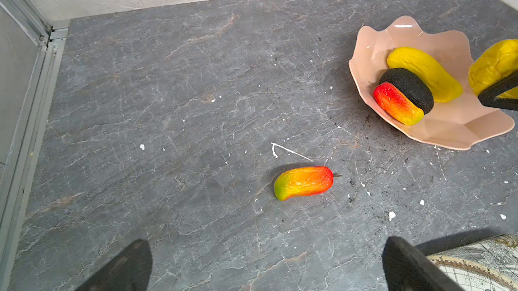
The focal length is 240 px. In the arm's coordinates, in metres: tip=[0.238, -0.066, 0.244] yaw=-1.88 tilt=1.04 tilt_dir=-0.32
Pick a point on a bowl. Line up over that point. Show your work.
Bowl: pixel (460, 123)
Going straight down, the gripper lands at: (262, 278)
Offset right in the image ~ 0.331 m
Offset up in the image ~ 0.200 m
Image right, in the arm's axes = (cos(yaw), sin(yaw)) = (cos(-1.88), sin(-1.88)) = (-0.304, -0.953)
Image up, in the arm's axes = (-sin(yaw), cos(yaw)) = (0.953, -0.304)
Move = offset right * image right + offset up * image up = 0.331 * (-0.304, -0.953) + 0.200 * (0.953, -0.304) = (0.090, -0.376) m
New position = tip + move = (0.238, -0.066) + (0.090, -0.376) = (0.328, -0.442) m
Length of the move = sqrt(0.090**2 + (-0.376)**2) = 0.387 m
Already lined up (within 0.02 m)? 0.387 >= 0.02, so no
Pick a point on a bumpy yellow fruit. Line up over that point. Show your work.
Bumpy yellow fruit: pixel (407, 58)
Going straight down, the gripper lands at: (262, 278)
Offset right in the image ~ 0.248 m
Offset up in the image ~ 0.292 m
Image right, in the arm's axes = (cos(yaw), sin(yaw)) = (cos(-1.88), sin(-1.88)) = (-0.304, -0.953)
Image up, in the arm's axes = (-sin(yaw), cos(yaw)) = (0.953, -0.304)
Move = offset right * image right + offset up * image up = 0.248 * (-0.304, -0.953) + 0.292 * (0.953, -0.304) = (0.203, -0.325) m
New position = tip + move = (0.238, -0.066) + (0.203, -0.325) = (0.441, -0.391) m
Length of the move = sqrt(0.203**2 + (-0.325)**2) = 0.383 m
Already lined up (within 0.02 m)? 0.383 >= 0.02, so no
